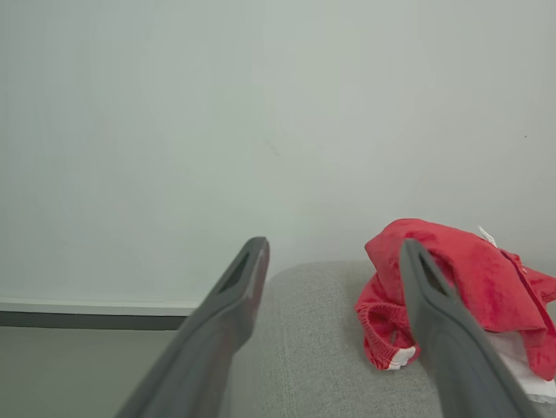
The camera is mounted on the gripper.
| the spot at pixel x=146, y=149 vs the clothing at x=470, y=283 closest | clothing at x=470, y=283 |
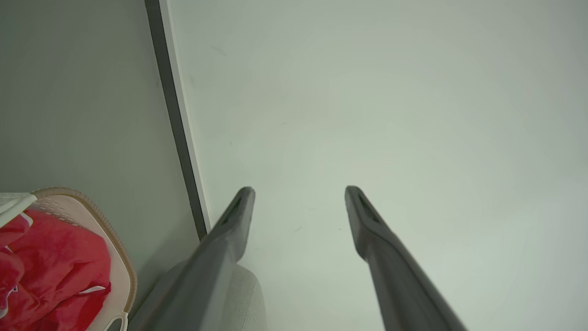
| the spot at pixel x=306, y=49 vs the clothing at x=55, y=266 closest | clothing at x=55, y=266 |
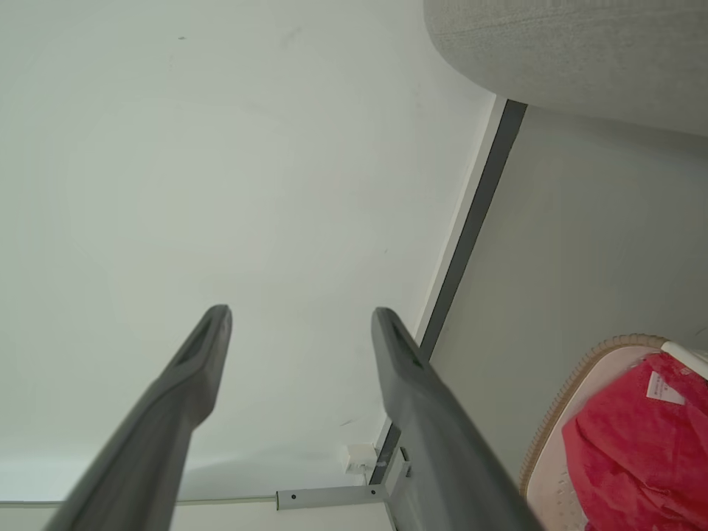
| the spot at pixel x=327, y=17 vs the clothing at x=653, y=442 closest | clothing at x=653, y=442 |
